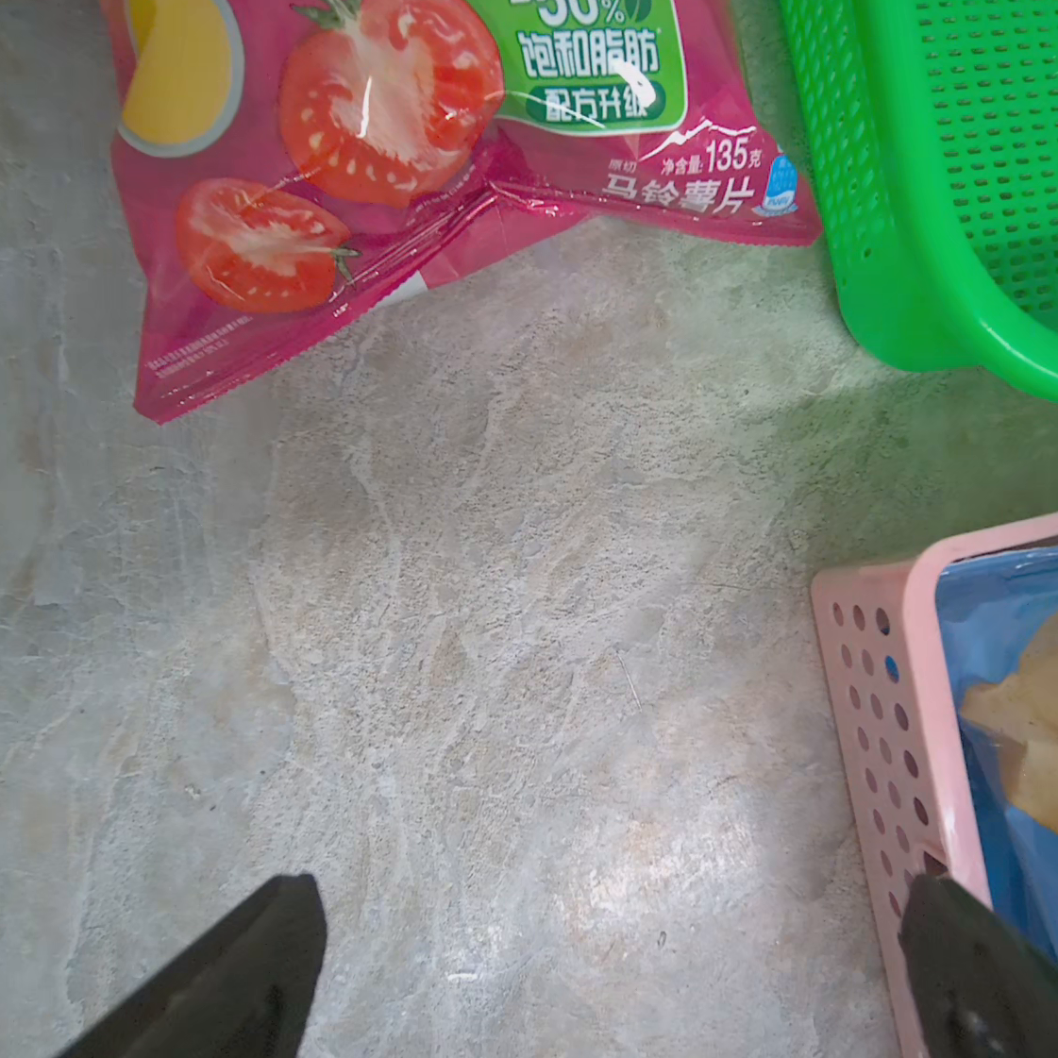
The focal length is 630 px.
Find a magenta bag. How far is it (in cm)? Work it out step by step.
Location: (379, 117)
Edges: (118, 185), (758, 123)
Size in the image = sqrt((758 - 118)**2 + (185 - 123)**2) = 643 px
True size ~ 16.4 cm
Depth = focal length * true size / size in the image = 630 * 16.4 / 643 = 16.1 cm
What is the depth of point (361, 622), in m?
0.225
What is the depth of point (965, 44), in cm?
27.8
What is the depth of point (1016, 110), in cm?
28.2
